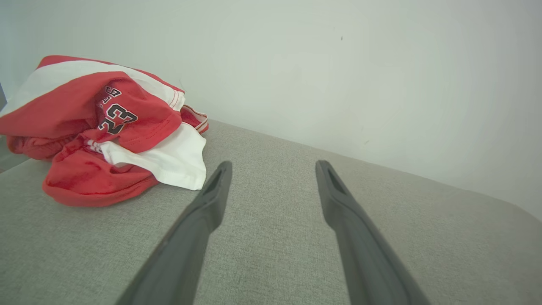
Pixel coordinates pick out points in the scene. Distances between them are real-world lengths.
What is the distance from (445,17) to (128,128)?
2.334ft

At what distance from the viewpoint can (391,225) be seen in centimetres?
29.6

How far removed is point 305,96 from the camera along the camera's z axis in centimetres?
59.1

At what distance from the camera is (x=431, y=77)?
539 mm

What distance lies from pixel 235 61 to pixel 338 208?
58.1 cm

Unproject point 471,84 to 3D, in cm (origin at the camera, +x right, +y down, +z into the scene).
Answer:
(54.6, -21.2, 53.5)

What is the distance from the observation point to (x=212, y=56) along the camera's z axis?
56.4 centimetres

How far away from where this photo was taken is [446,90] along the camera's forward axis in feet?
1.80

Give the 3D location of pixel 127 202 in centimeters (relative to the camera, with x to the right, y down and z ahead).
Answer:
(-16.5, 4.7, 23.3)

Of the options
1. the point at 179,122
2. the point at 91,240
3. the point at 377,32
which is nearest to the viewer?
the point at 91,240

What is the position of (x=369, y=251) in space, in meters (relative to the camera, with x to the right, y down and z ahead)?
(0.031, 0.029, 0.064)

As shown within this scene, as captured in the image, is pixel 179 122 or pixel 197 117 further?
pixel 197 117

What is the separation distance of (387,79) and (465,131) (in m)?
0.30

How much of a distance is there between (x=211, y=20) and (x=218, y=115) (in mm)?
250

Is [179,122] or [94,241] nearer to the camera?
[94,241]

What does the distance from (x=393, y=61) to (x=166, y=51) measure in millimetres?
618

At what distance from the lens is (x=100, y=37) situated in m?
0.56

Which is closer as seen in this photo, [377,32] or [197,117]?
[197,117]

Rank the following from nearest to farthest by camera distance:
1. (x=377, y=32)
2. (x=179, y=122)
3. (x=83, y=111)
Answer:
1. (x=83, y=111)
2. (x=179, y=122)
3. (x=377, y=32)

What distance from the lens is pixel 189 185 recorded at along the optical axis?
266 mm

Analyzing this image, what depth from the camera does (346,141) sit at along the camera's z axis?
0.64m

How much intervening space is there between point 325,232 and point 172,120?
0.25m

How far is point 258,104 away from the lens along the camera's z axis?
0.61 m
